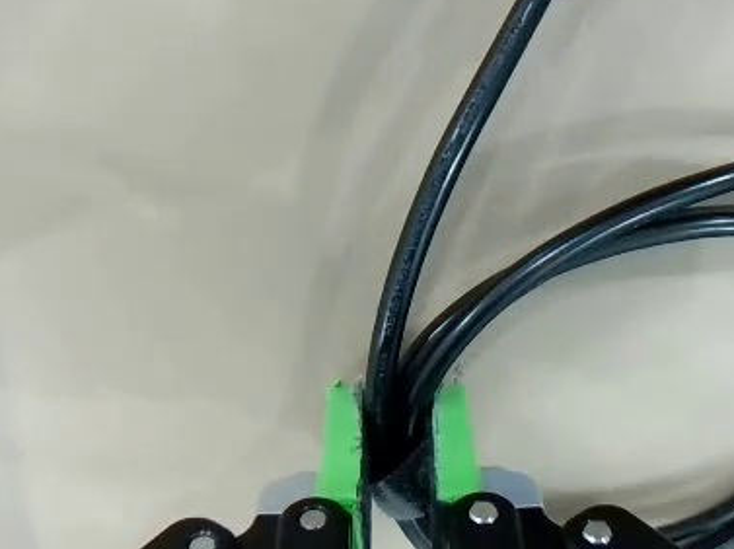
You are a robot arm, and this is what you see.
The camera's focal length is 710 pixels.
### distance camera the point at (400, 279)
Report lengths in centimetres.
14.3

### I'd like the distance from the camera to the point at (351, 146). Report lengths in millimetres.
147

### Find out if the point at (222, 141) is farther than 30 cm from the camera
No.

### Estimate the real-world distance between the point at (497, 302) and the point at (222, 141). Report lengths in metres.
0.068

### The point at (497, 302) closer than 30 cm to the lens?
Yes.

